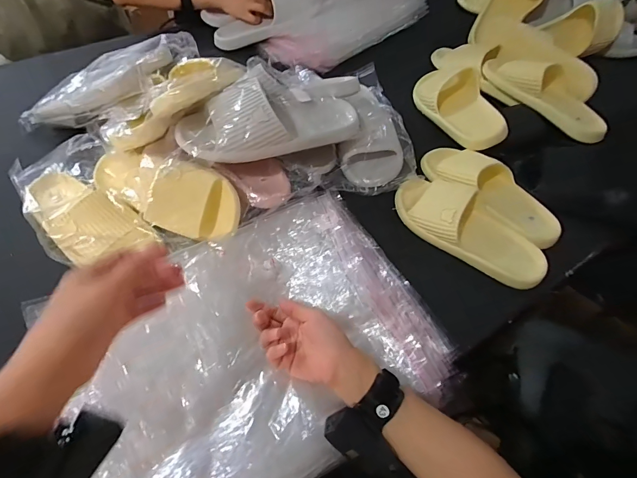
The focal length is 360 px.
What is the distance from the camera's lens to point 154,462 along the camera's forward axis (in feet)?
1.234

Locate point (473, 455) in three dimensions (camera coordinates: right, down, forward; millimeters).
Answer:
(155, 218, 364)

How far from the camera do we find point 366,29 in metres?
0.878

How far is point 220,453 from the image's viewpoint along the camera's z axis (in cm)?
37.5

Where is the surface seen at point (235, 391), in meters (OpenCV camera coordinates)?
(-0.095, 0.175, 0.415)

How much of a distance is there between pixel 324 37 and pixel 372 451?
2.680 feet

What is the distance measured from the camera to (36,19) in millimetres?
1049

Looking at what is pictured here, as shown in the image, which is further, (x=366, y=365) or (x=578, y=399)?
(x=578, y=399)

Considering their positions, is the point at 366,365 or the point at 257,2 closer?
the point at 366,365

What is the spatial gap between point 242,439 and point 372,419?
138 millimetres

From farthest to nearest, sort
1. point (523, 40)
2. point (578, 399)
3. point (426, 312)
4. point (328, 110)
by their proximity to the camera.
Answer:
point (523, 40) → point (578, 399) → point (328, 110) → point (426, 312)

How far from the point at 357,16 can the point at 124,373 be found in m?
0.900

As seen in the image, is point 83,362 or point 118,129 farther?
point 118,129

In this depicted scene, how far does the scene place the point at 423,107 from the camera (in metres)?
0.739

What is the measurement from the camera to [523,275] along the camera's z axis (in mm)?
509

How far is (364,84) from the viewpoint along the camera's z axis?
76.8 cm

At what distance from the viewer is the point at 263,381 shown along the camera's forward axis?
16.65 inches

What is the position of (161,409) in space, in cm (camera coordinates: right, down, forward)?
(-17.4, 18.9, 40.1)

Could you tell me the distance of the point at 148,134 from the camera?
50.5 cm

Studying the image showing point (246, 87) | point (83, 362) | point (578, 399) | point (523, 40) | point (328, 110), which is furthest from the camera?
point (523, 40)

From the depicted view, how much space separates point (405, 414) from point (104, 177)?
20.46 inches

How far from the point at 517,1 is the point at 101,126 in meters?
0.977

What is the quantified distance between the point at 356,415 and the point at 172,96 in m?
0.454
